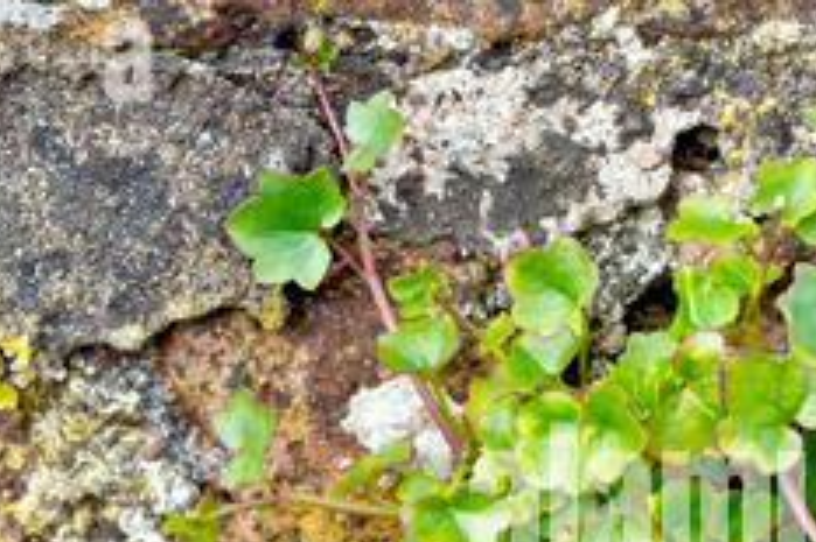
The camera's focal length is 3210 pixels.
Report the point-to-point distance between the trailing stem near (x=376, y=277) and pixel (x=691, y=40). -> 9.9cm.
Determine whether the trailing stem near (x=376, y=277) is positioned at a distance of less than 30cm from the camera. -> No.
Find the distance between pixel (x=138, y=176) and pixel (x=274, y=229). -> 4.6cm.
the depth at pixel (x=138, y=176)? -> 81.6cm.
